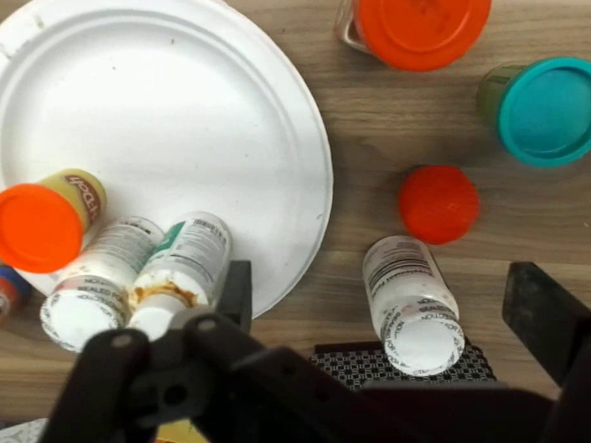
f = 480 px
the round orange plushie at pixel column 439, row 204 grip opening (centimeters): 4.4
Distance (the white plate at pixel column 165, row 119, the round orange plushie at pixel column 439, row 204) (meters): 0.164
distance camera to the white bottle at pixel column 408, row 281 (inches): 9.8
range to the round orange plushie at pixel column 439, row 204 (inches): 10.0
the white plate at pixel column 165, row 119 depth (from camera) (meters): 0.281
